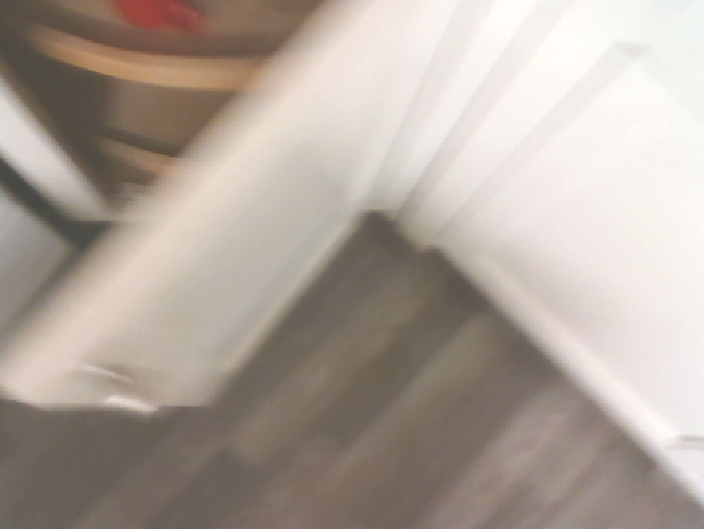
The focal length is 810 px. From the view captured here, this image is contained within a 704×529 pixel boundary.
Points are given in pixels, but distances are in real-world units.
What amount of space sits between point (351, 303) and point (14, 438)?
0.497 meters

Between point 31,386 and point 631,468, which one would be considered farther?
point 631,468

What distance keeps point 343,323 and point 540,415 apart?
308mm

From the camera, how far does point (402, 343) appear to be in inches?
45.79

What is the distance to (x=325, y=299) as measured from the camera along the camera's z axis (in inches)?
45.75

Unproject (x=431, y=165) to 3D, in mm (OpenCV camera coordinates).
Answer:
(87, -109, 893)

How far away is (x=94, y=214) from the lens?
3.470ft

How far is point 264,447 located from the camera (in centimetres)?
112.5

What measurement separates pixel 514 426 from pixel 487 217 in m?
0.392

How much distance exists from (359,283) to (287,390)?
0.184 meters

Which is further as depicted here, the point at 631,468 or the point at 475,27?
the point at 631,468

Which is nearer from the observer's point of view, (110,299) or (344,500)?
(110,299)

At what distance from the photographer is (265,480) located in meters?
1.119

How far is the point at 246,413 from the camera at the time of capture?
112.9 centimetres

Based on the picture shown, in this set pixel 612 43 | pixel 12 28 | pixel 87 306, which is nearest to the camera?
pixel 87 306

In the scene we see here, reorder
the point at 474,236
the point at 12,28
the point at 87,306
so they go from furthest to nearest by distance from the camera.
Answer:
1. the point at 474,236
2. the point at 12,28
3. the point at 87,306

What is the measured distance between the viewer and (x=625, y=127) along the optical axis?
1.939 ft

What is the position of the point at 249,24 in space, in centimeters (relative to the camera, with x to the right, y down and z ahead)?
(-9.4, -22.1, 74.7)

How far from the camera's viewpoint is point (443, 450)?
114.8 cm

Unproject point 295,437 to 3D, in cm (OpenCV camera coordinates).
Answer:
(-7.9, 24.1, 113.1)

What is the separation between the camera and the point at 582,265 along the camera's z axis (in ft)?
2.709

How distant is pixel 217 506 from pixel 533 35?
0.785 m

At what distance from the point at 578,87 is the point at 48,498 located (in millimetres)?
876
